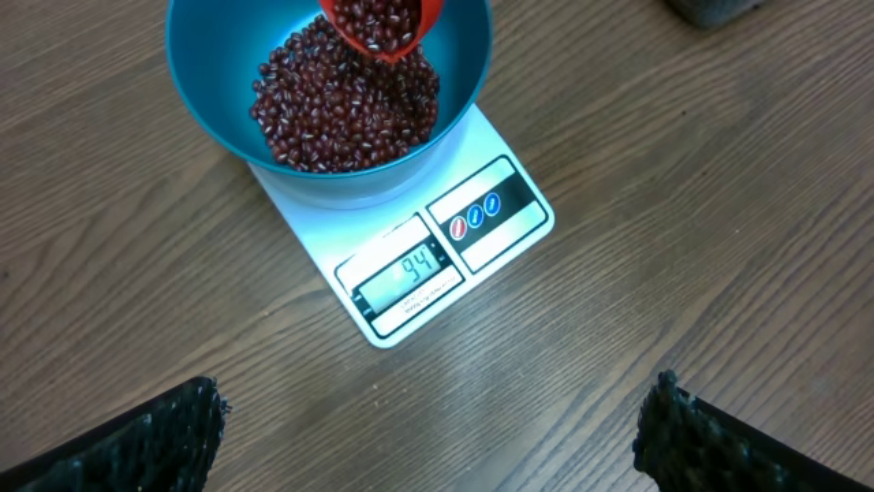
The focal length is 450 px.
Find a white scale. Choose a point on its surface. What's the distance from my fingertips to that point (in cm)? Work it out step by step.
Where the fingertips would meet: pixel (434, 404), depth ≈ 9.5 cm
White scale: pixel (404, 252), depth ≈ 29.4 cm
Forward = object depth − fingertip depth = 29.4 − 9.5 = 19.9 cm
Right of the fingertips ≈ -2.2 cm
Down from the fingertips ≈ -3.0 cm
Total distance = √(forward² + right² + down²) = √(19.9² + (-2.2)² + (-3.0)²) = 20.2 cm
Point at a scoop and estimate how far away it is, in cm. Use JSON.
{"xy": [387, 56], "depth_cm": 23.0}
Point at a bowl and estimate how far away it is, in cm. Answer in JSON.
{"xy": [226, 33], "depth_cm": 26.2}
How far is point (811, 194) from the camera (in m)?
0.340
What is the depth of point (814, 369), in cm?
31.4
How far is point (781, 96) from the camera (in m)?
0.356
